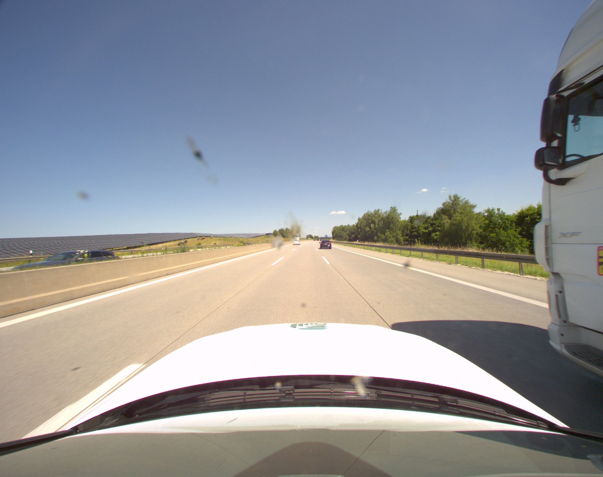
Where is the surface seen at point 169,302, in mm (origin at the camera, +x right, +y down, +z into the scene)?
(-3383, 1591, 5591)

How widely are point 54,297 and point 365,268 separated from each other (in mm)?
10880

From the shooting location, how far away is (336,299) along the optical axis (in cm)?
560

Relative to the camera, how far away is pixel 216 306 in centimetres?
514

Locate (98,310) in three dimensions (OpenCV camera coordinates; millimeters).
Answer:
(-4626, 1607, 5037)

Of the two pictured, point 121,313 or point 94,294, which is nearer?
point 121,313

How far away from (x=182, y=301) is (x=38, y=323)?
94.1 inches

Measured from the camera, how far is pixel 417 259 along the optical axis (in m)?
16.2

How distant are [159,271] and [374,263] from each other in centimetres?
1123

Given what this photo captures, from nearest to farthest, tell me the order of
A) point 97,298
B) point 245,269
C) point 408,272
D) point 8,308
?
point 8,308 < point 97,298 < point 408,272 < point 245,269

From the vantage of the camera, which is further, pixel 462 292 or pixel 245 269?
pixel 245 269

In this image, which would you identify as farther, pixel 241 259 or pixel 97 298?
pixel 241 259

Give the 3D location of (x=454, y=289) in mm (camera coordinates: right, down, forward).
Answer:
(4351, 1511, 6578)

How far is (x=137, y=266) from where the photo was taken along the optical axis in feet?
28.1

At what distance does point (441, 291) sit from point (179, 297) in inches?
285

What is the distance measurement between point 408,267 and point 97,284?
1236cm

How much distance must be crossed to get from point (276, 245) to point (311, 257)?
92.8 feet

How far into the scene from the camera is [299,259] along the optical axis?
56.2ft

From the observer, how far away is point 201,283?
8093 mm

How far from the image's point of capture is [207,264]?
14073 millimetres

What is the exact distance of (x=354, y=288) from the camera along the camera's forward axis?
6.74m

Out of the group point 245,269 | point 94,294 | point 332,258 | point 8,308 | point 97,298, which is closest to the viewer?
point 8,308

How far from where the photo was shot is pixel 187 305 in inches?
209
